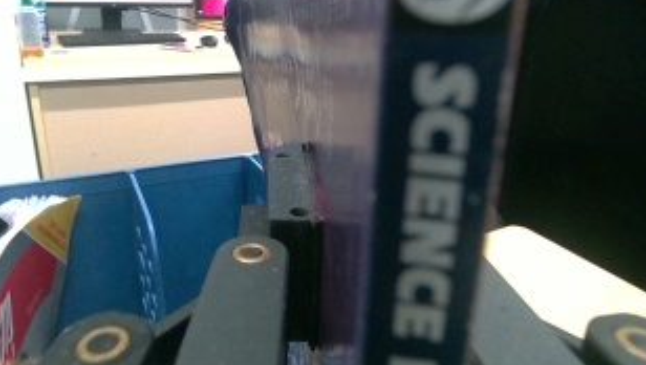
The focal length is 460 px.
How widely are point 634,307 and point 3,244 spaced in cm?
75.4

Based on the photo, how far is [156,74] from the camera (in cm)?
137.0

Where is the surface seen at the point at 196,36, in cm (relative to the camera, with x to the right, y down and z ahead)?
(-49.7, -57.1, 170.8)

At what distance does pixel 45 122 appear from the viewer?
1285 millimetres

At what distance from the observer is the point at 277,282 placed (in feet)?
0.224

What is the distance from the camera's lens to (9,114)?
3.970 feet

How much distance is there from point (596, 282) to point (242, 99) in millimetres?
1189

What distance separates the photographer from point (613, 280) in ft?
2.388

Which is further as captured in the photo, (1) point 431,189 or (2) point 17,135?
(2) point 17,135

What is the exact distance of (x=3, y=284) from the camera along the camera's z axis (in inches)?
7.62

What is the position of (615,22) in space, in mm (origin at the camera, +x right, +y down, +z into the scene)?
(868, -482, 1418)

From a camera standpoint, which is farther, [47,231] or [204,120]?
[204,120]

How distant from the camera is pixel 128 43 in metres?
1.525

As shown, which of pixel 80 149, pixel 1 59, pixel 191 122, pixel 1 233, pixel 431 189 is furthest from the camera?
pixel 191 122

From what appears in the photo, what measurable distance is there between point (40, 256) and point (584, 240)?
68.40 inches

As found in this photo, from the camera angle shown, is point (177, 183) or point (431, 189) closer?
point (431, 189)

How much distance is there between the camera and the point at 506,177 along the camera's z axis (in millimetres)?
1863

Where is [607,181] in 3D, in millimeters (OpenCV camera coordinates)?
(889, -7, 1527)

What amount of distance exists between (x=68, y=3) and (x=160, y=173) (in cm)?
162.2

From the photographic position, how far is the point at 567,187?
5.417 ft

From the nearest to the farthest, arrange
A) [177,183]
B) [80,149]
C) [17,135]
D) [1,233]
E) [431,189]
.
[431,189], [1,233], [177,183], [17,135], [80,149]

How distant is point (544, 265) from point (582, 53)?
1.061 metres

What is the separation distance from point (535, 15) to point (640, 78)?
1.304 feet
